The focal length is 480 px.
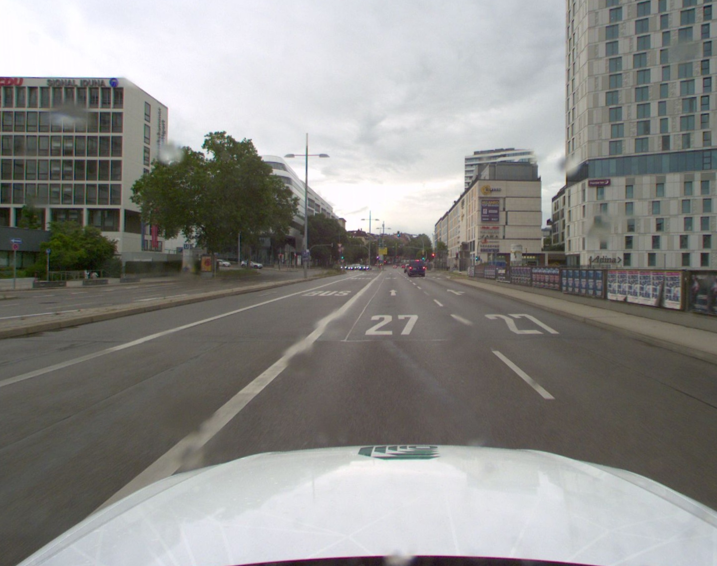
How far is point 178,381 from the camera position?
6627 mm

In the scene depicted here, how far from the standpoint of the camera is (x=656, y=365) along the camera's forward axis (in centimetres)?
684

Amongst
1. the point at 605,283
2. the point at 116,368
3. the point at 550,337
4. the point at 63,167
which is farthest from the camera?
the point at 63,167

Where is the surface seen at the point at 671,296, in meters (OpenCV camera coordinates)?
(7.20, 0.31, 10.68)

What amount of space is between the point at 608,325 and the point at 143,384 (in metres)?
9.57

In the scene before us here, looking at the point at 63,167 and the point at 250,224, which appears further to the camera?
the point at 63,167

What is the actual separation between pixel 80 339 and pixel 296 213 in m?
71.1

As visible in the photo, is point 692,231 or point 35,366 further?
point 692,231

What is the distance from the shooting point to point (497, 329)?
11.1 m

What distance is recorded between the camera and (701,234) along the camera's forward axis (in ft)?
242

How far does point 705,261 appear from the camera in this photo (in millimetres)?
73784

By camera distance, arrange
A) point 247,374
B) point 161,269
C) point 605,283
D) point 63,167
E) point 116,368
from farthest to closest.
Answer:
point 63,167 → point 161,269 → point 605,283 → point 116,368 → point 247,374

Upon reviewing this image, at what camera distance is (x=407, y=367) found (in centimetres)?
706

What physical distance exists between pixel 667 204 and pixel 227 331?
85437 mm

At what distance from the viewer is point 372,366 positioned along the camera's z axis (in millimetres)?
7214

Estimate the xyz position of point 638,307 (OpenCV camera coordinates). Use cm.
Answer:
(738, 65, 1230)

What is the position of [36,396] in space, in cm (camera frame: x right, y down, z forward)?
(-379, 131, 608)

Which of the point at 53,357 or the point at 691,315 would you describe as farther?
the point at 691,315

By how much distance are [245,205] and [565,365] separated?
183 feet

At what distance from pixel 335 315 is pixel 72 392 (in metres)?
8.71

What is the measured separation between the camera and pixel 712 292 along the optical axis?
364 inches

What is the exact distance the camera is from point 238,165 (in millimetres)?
54578

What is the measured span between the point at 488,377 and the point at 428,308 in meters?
10.2
